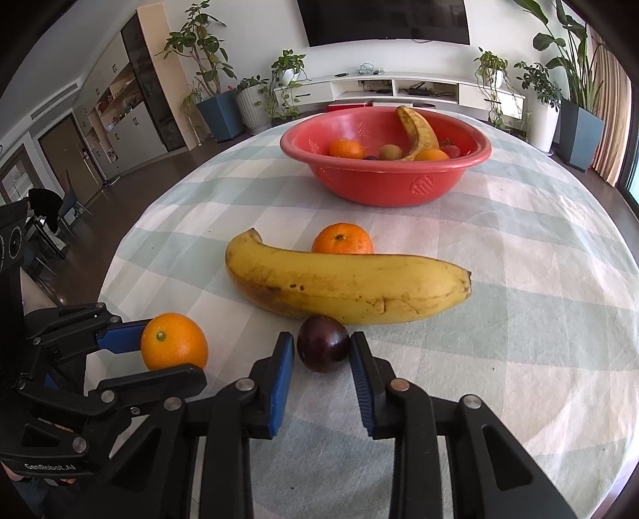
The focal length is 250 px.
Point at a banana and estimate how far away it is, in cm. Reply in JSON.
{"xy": [356, 289], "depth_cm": 10.6}
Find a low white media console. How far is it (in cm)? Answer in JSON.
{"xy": [338, 92], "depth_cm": 160.5}
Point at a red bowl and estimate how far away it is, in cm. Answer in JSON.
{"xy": [371, 183], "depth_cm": 15.7}
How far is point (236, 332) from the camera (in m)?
0.15
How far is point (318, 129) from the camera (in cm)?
23.7
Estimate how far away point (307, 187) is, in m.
0.24
